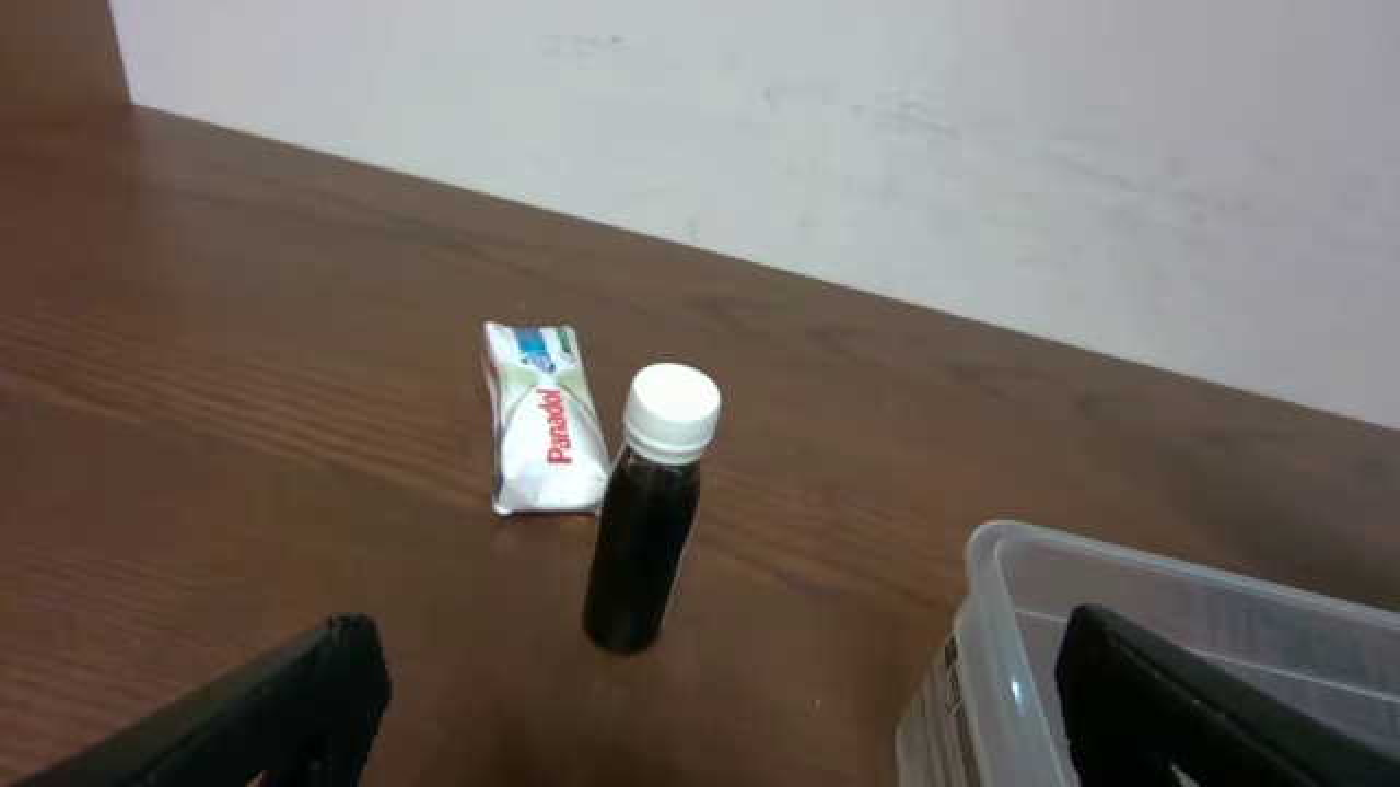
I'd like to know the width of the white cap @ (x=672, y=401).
2.8 centimeters
